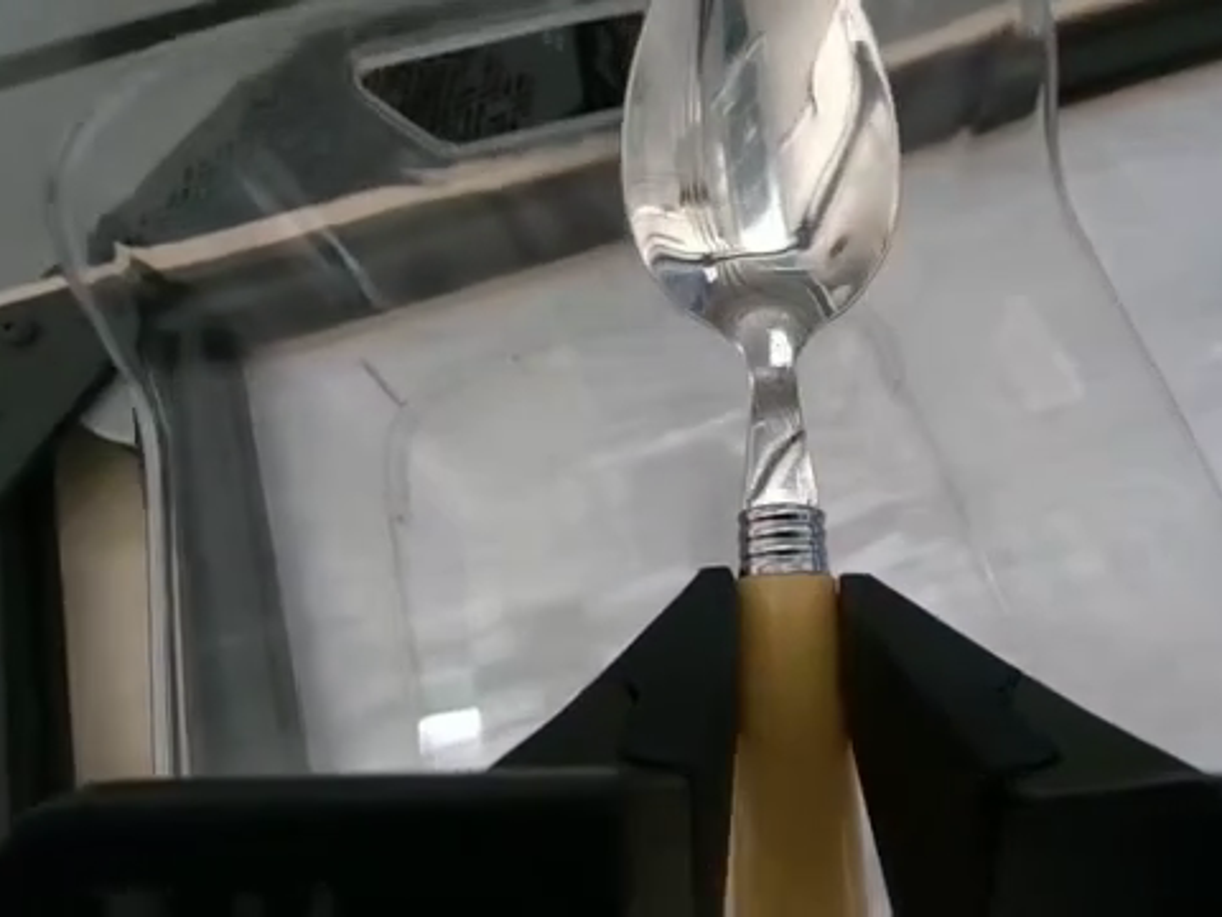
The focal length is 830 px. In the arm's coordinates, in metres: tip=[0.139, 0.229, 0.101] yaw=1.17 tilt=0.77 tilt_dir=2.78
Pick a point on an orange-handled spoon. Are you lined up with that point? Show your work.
Orange-handled spoon: at (759, 154)
Going straight down, the gripper lands at: (788, 611)
Error right in the picture ≈ -0.002 m
Error up in the picture ≈ 0.059 m
Picture right, in the arm's axes = (cos(yaw), sin(yaw)) = (cos(1.17), sin(1.17)) = (0.390, 0.921)
Picture up, in the arm's axes = (-sin(yaw), cos(yaw)) = (-0.921, 0.390)
Move = error right × picture right + error up × picture up = -0.002 × (0.390, 0.921) + 0.059 × (-0.921, 0.390) = (-0.055, 0.021) m
New position = tip + move = (0.139, 0.229) + (-0.055, 0.021) = (0.084, 0.250) m
Length of the move = √((-0.055)² + 0.021²) = 0.059 m
Lined up (within 0.02 m)? 0.059 ≥ 0.02, so no
